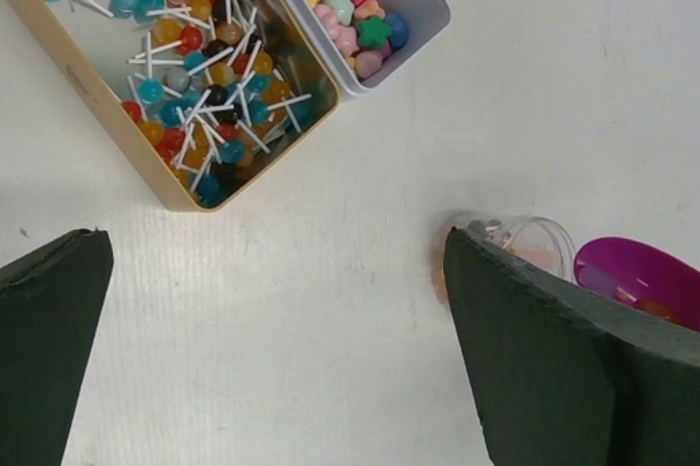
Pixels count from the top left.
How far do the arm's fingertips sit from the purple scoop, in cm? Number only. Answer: 34.4
